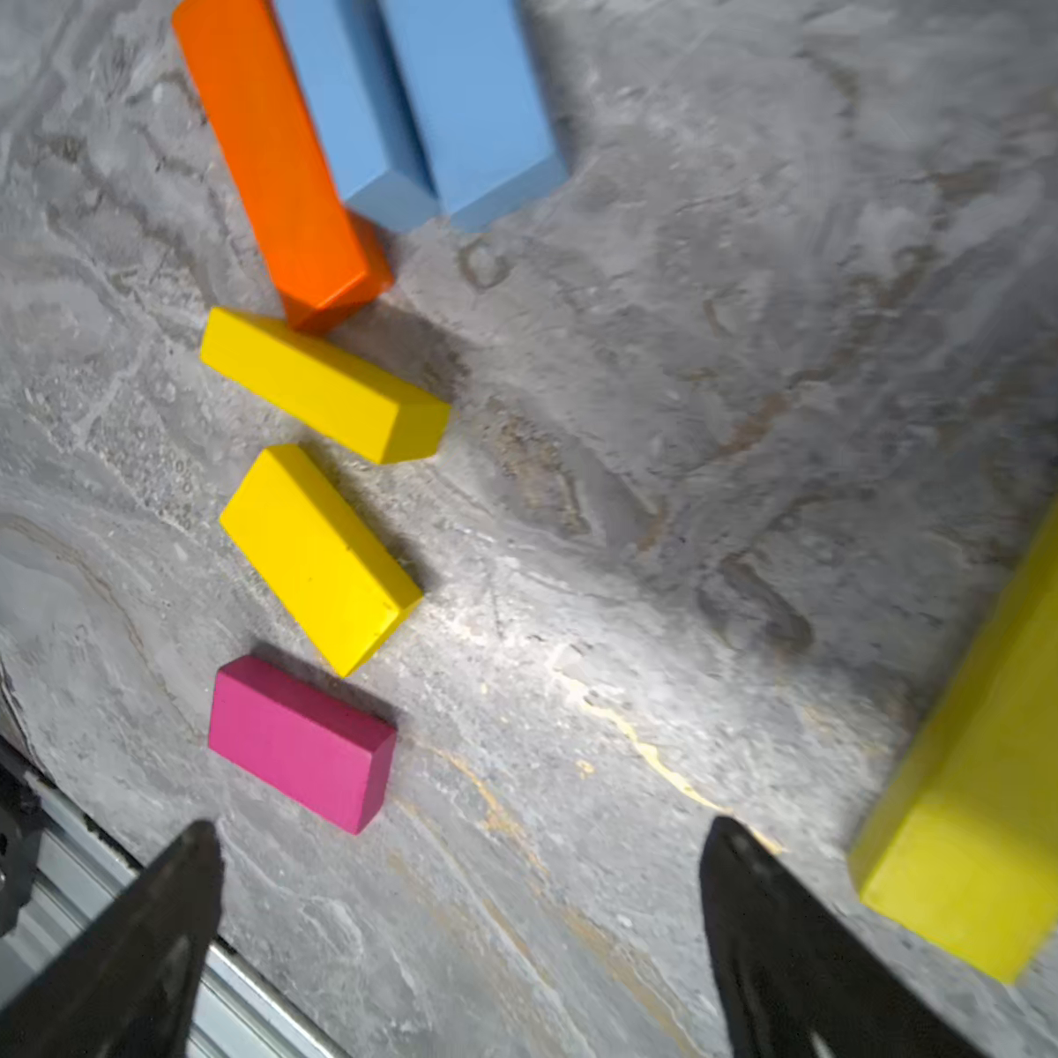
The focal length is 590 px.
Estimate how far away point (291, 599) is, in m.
0.176
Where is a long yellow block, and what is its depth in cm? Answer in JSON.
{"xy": [308, 541], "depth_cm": 17.1}
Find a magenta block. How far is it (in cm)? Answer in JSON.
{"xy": [295, 736], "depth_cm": 18.3}
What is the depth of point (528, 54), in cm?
13.3
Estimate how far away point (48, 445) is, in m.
0.232
